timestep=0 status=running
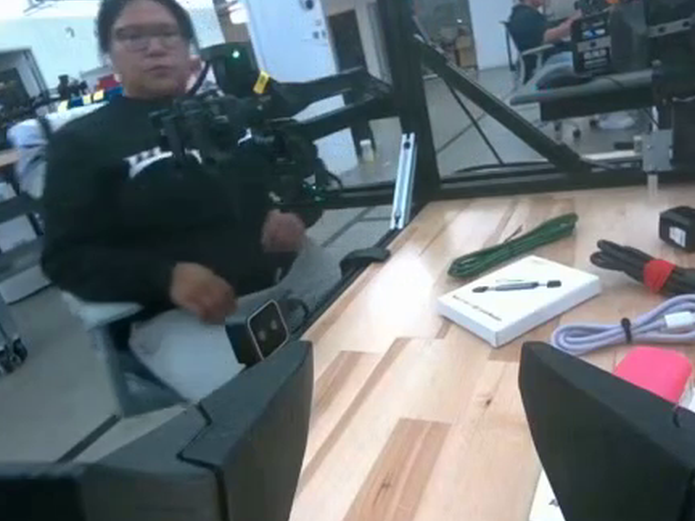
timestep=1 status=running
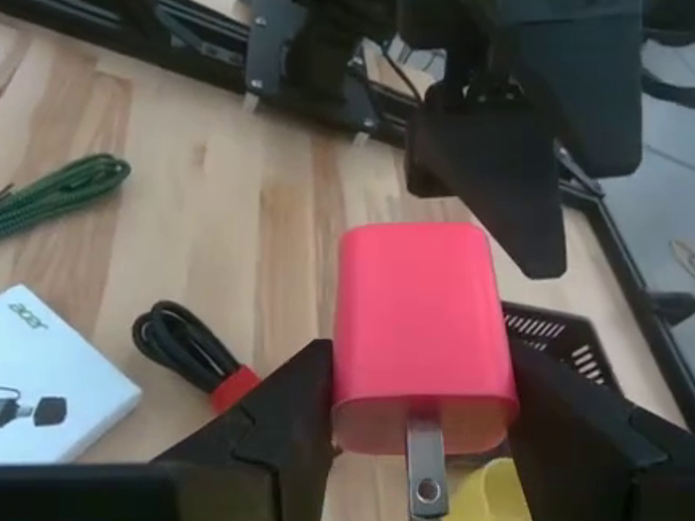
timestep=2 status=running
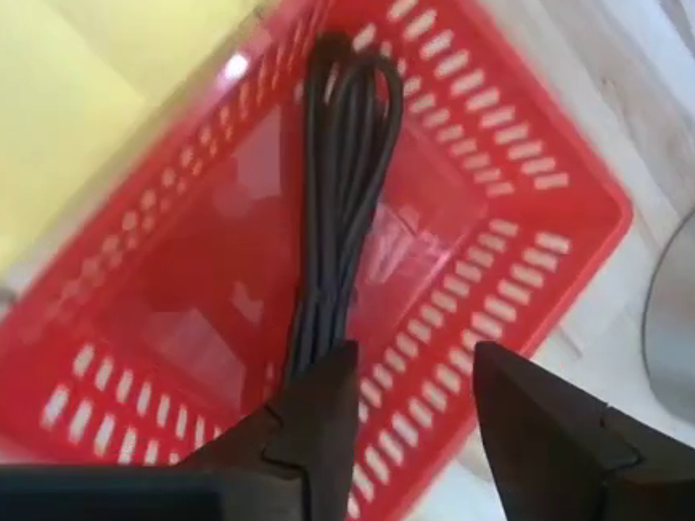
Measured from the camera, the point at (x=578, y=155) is 15.0 centimeters away.
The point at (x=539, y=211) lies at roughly 17.9 centimeters from the camera.
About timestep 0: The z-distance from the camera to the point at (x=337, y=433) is 36.4 centimeters.
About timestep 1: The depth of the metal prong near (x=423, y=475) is 8.5 centimeters.
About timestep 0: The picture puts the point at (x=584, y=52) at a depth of 53.0 centimeters.
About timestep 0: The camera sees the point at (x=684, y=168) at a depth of 63.1 centimeters.
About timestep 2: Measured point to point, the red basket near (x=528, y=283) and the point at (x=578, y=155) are 4.3 centimeters apart.
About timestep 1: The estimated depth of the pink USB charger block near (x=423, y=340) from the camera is 9.1 centimeters.
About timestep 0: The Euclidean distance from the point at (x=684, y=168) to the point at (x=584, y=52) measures 22.5 centimeters.
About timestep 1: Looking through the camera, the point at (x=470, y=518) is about 25.3 centimeters away.
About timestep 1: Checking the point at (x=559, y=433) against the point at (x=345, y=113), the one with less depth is the point at (x=559, y=433).
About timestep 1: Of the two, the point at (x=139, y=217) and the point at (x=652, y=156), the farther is the point at (x=652, y=156).
